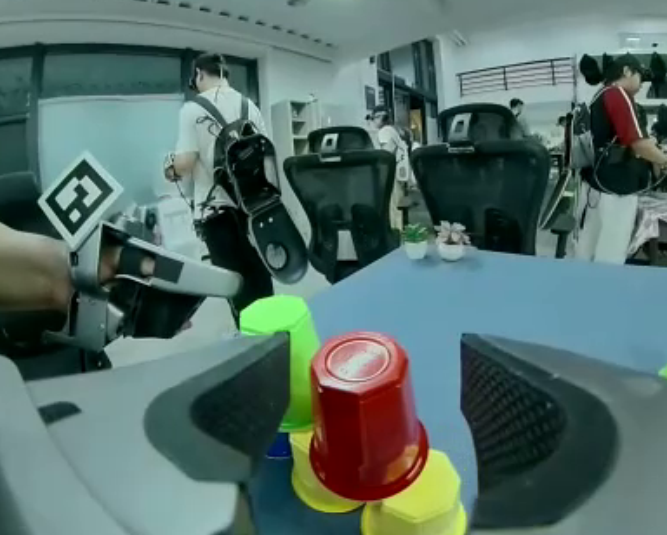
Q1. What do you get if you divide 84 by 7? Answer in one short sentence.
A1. Dividing 84 by 7 gives 12.

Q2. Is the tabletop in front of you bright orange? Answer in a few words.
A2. No, it isn't.

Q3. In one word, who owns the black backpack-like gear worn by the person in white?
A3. Unknown

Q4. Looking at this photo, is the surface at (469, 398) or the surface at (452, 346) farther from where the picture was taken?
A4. the surface at (452, 346)

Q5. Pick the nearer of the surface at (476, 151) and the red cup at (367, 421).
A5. the red cup at (367, 421)

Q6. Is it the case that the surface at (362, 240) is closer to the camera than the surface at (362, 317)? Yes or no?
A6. no

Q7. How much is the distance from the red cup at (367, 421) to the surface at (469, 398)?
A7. 38 mm

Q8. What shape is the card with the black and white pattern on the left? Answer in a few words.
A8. A square

